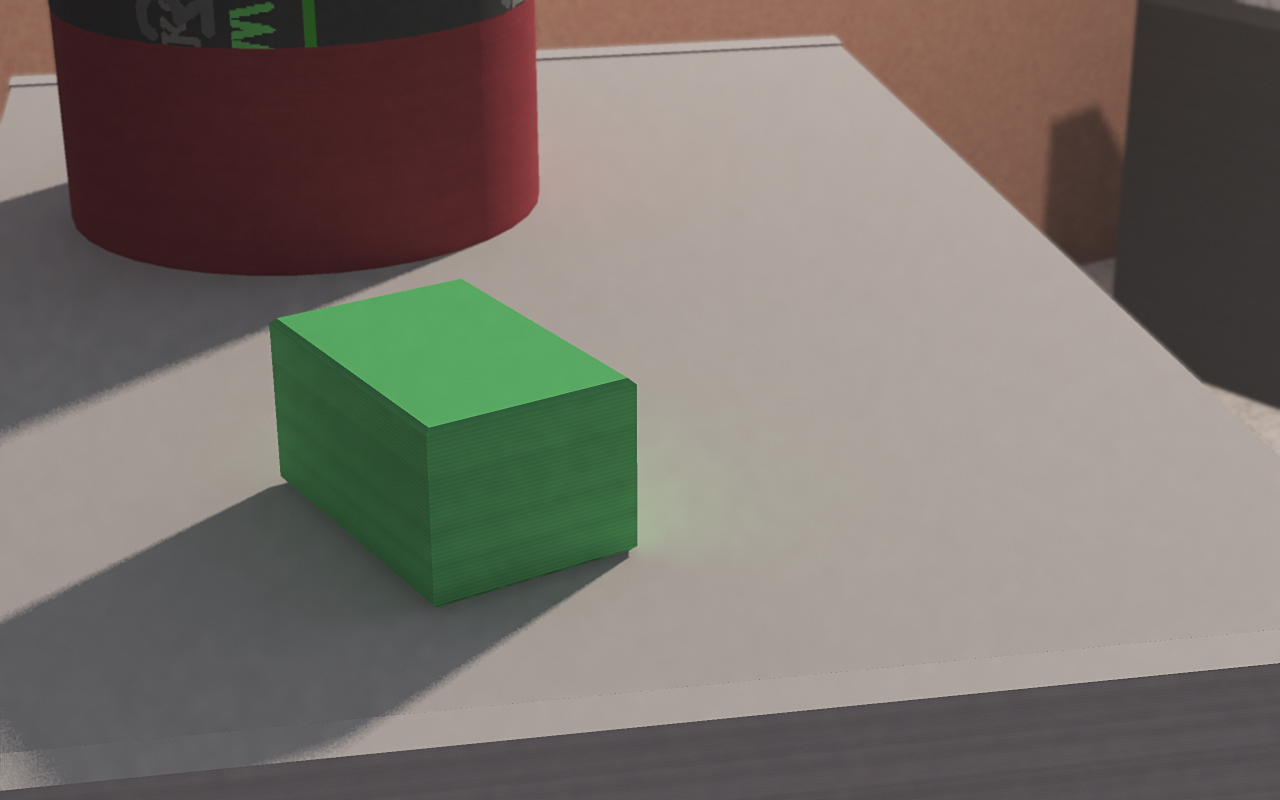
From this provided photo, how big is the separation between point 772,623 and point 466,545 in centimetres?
3.9

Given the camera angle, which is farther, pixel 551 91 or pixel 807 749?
pixel 551 91

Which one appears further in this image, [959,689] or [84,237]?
[84,237]

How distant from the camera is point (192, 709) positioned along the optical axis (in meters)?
0.255

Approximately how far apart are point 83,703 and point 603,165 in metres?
0.214

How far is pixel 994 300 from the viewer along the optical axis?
0.375 meters

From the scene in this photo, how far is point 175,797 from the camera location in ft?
0.798

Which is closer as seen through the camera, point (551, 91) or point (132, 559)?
point (132, 559)

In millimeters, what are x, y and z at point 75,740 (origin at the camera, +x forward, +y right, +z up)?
(249, -63, -38)

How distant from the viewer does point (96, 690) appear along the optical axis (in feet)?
0.850

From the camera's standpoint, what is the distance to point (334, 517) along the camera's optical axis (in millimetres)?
297

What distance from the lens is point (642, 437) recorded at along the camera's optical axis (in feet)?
1.064

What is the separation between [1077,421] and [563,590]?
90 mm

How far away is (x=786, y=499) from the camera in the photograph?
30.5 centimetres

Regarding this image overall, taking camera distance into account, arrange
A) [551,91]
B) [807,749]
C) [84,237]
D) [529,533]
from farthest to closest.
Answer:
1. [551,91]
2. [84,237]
3. [529,533]
4. [807,749]

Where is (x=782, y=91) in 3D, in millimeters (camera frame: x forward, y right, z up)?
(496, 31, 68)

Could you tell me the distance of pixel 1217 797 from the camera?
0.269 m

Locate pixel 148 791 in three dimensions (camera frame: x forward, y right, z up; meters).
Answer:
(0.242, -0.053, -0.042)

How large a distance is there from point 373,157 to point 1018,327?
0.112 meters

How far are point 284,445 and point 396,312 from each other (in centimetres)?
2.4

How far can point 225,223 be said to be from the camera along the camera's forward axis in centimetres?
38.5

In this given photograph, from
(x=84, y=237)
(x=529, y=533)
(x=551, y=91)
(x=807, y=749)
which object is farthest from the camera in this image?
(x=551, y=91)
